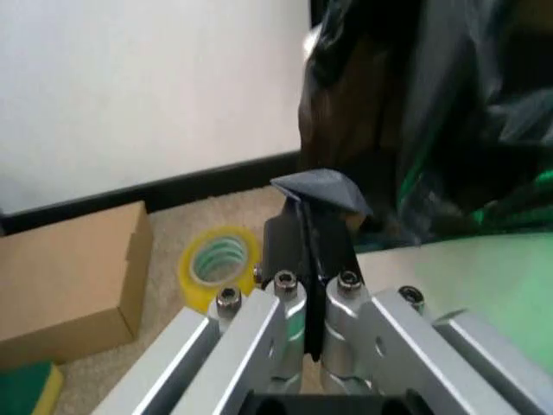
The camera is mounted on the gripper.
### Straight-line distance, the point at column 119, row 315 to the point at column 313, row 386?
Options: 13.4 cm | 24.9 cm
24.9 cm

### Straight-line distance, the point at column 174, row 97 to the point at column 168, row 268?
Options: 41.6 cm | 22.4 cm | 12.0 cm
22.4 cm

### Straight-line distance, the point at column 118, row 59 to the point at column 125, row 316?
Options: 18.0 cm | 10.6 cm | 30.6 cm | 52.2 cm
30.6 cm

